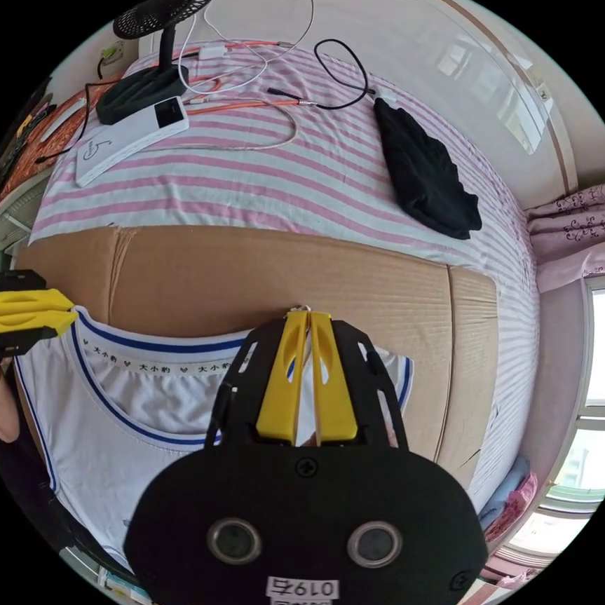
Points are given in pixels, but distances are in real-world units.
Measure the straight-line distance from the spot at (356, 284) to the spot at (388, 337). -> About 9.1 centimeters.
How much distance separates the camera from the spot at (356, 284)? -> About 26.2 centimeters.
Please tell me whether the spot at (258, 263) or the spot at (378, 300) is farther from the camera. -> The spot at (378, 300).
Between the spot at (233, 249) and the spot at (402, 355), what's closest to the camera? -> The spot at (233, 249).
For the log: distance between the spot at (258, 263) and the spot at (378, 300)? -> About 17.3 centimeters.
Measure the spot at (406, 300) to the spot at (233, 249), straight line. -> About 26.3 centimeters.
From the viewpoint of this shot, is the spot at (406, 300) under 10 centimeters away? (Y/N) -> N.
